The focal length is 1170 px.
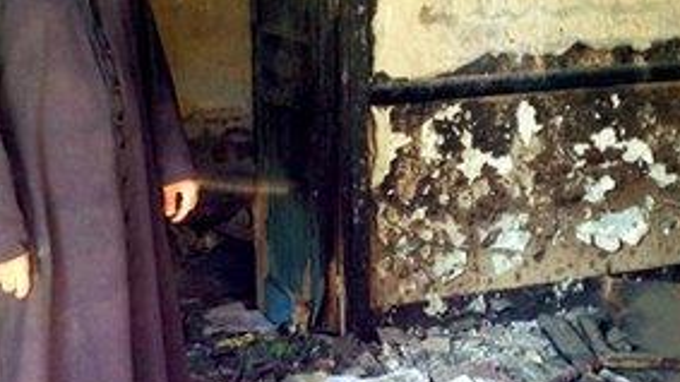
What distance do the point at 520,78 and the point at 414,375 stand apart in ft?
3.75

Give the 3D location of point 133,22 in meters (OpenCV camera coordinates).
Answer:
(-0.49, -0.40, 2.83)

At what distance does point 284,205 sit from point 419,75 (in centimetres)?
75

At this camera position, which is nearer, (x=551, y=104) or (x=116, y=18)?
(x=116, y=18)

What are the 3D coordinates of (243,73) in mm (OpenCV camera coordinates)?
(-493, -610, 6115)

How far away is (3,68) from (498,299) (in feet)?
7.95

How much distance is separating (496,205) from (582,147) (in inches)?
16.0

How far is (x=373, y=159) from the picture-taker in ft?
13.7

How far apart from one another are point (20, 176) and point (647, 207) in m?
2.72

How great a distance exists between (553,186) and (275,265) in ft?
3.68

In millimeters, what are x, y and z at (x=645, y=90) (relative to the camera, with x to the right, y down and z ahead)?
(1172, -387, 4424)

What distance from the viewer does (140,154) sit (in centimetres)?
281

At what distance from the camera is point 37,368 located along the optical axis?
2.65 meters

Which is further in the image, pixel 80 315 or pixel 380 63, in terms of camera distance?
pixel 380 63

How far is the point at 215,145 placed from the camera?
6111 millimetres

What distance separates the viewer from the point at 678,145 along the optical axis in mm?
4529

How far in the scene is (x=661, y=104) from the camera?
446cm

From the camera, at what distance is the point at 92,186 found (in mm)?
2673

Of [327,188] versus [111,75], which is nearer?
[111,75]

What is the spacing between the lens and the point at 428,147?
13.9 feet

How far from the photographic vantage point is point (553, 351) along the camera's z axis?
4.31 metres
